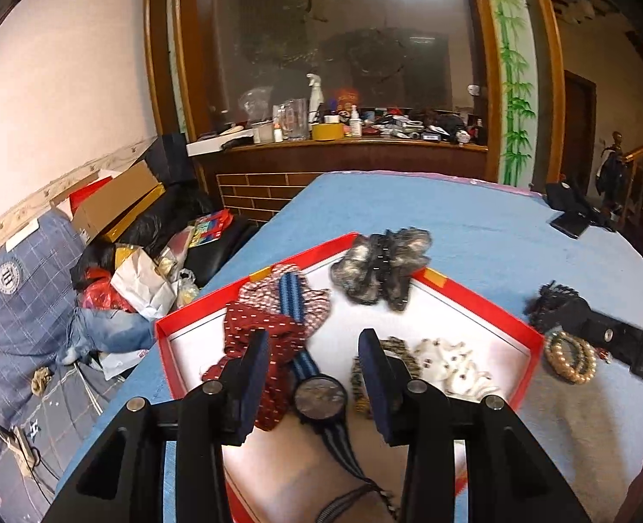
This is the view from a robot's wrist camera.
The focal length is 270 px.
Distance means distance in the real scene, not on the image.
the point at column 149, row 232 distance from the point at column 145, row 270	7 inches
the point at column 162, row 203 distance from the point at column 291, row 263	34 inches
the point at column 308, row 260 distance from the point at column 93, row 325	30 inches
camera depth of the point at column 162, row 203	35 inches
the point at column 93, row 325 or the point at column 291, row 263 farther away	the point at column 93, row 325
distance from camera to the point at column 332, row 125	31 inches
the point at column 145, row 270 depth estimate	28 inches
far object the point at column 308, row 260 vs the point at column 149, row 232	the point at column 149, row 232
